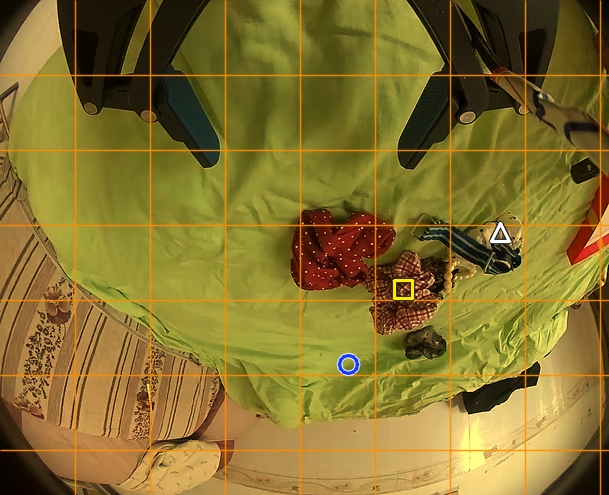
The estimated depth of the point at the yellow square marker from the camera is 20 cm.
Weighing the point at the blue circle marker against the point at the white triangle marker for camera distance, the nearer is the point at the white triangle marker.
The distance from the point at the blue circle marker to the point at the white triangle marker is 46 cm.
